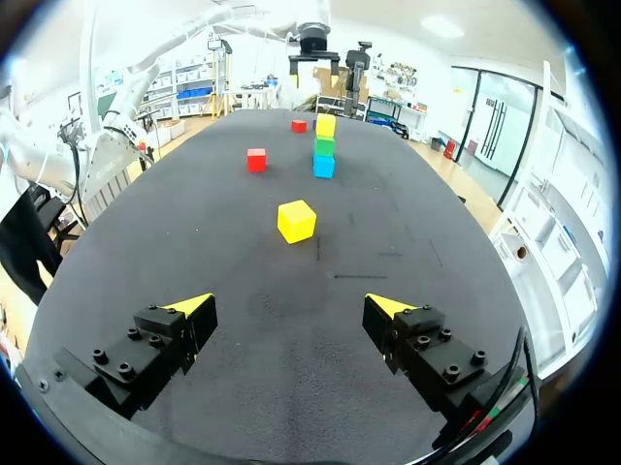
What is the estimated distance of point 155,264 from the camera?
0.570 feet

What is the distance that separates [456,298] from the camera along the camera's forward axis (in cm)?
16.5

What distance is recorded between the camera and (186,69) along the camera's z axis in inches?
125.99

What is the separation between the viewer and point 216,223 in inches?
9.06

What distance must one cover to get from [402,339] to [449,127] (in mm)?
5289

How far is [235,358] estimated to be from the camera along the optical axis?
0.399ft

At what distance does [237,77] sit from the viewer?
3.472 meters

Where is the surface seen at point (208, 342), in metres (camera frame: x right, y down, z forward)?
(-0.068, 0.089, 0.128)

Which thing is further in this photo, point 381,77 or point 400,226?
point 381,77

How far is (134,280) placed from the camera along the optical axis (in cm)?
15.5

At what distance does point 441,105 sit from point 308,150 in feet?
16.018

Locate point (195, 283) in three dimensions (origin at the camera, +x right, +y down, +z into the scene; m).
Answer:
(-0.094, 0.053, 0.167)

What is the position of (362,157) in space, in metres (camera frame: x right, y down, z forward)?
(0.143, -0.152, 0.422)

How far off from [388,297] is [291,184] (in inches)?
8.32

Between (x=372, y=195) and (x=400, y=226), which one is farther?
(x=372, y=195)

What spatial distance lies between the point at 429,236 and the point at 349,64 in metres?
2.651

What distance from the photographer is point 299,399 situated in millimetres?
102

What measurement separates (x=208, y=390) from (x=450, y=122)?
538.2cm

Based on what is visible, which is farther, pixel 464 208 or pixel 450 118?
pixel 450 118

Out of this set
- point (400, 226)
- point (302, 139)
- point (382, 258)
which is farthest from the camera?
point (302, 139)

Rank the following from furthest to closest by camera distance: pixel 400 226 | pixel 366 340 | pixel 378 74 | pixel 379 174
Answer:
pixel 378 74, pixel 379 174, pixel 400 226, pixel 366 340

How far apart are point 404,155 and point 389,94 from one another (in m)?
4.114

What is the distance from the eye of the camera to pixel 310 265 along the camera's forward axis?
0.640ft
